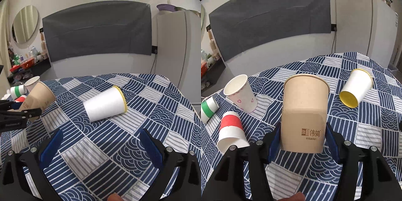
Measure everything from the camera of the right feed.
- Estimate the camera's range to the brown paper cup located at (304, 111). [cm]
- 9.9 cm
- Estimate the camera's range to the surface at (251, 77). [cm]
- 34.9 cm
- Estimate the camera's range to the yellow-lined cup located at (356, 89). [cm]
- 18.6 cm
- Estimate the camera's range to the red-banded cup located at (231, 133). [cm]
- 13.3 cm
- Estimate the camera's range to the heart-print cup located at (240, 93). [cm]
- 17.9 cm
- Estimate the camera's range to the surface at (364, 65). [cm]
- 34.0 cm
